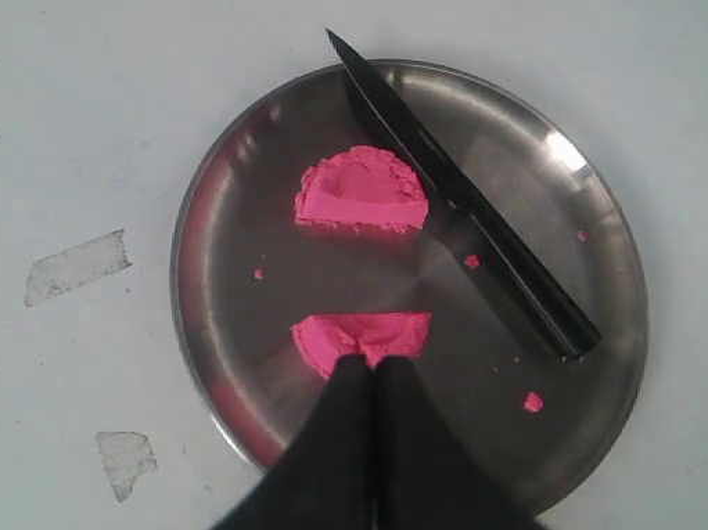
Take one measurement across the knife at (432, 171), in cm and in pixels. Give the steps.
Real size ≈ 21.0 cm
Opposite edges: (345, 69), (586, 352)
Size in the image = √((586 - 345)² + (352 - 69)²) = 372 px
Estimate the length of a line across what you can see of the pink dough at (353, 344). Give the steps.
Real size ≈ 6.3 cm
Opposite edges: (297, 346), (423, 343)
Size in the image = √((423 - 297)² + (346 - 343)²) = 126 px
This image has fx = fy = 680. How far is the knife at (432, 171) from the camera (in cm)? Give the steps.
Distance = focal length × real size / size in the image = 680 × 21.0 / 372 = 38.4 cm
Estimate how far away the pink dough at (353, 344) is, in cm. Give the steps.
Distance = focal length × real size / size in the image = 680 × 6.3 / 126 = 34.0 cm
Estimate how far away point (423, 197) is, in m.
0.367
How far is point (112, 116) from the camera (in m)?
0.370
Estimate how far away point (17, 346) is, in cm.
31.8
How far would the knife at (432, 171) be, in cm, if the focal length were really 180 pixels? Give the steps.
Distance = focal length × real size / size in the image = 180 × 21.0 / 372 = 10.2 cm
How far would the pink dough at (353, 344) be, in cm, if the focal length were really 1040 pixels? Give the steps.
Distance = focal length × real size / size in the image = 1040 × 6.3 / 126 = 52.0 cm
